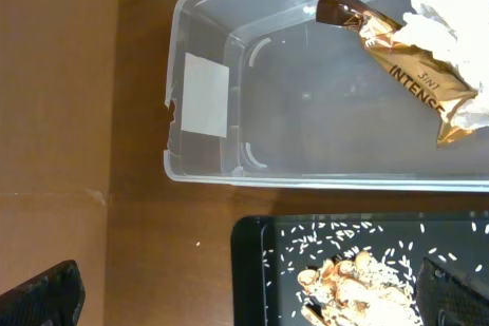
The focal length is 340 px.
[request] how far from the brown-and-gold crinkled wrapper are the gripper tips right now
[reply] 22.9 cm
